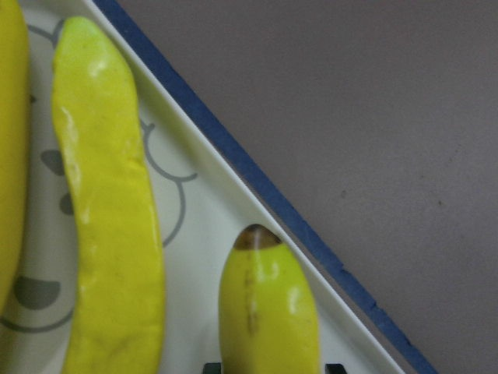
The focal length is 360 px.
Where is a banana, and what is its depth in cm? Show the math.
Position in the image: (267, 309)
Edge pixels: (219, 299), (313, 299)
Apparent size = 313 - 219 = 94 px
Physical size: about 3.3 cm
Depth = focal length * physical size / apparent size = 360 * 3.3 / 94 = 12.6 cm
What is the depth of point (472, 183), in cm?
23.7
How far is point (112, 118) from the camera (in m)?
0.133
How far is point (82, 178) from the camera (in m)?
0.126
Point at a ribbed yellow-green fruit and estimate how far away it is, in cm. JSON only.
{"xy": [14, 52], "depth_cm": 12.2}
